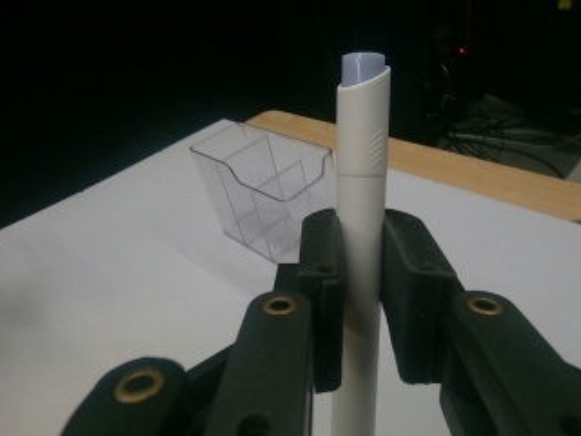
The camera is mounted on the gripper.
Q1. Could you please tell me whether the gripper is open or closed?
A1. Closed around an object.

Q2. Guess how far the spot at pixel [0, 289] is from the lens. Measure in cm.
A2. Depth: 41.6 cm.

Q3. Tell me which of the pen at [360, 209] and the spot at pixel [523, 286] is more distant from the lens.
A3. I'd go with the spot at pixel [523, 286].

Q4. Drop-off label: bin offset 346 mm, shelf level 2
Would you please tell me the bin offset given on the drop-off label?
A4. The bin offset is 346 mm.

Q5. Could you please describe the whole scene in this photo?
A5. Two dark gripper fingers are holding a slim white pen-like object upright above a white surface. Behind it stands a clear plastic container with dividers, near a light wooden edge. The background is mostly dark, with some cables visible on the right.

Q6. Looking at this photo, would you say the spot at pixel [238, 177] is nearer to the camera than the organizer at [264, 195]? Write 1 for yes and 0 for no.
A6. 0

